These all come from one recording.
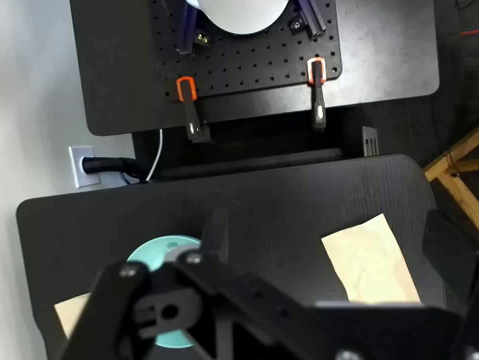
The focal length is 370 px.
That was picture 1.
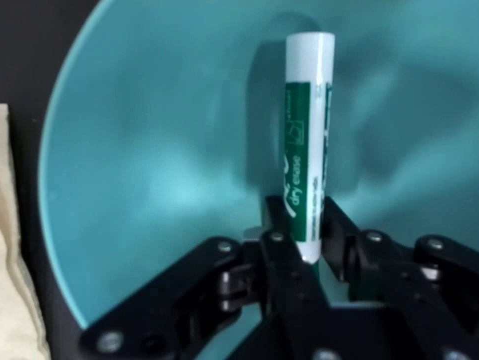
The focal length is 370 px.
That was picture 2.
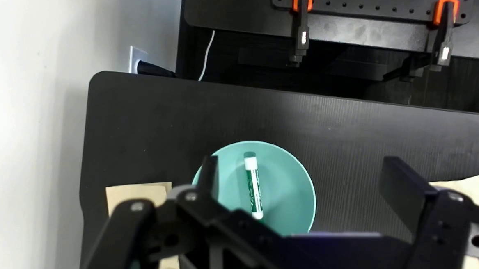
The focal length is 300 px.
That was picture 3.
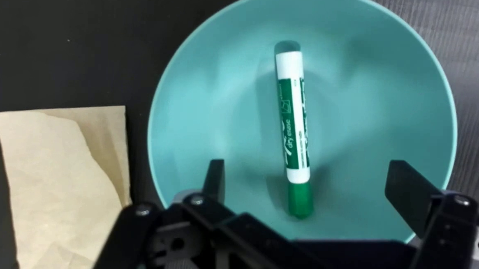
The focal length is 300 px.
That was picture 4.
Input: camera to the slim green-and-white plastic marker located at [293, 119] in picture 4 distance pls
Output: 21.1 cm
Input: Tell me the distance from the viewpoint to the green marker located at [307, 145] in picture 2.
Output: 14.0 cm
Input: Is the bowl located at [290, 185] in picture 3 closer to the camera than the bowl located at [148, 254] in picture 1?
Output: yes
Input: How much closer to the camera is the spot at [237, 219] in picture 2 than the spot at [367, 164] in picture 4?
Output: 4.7 cm
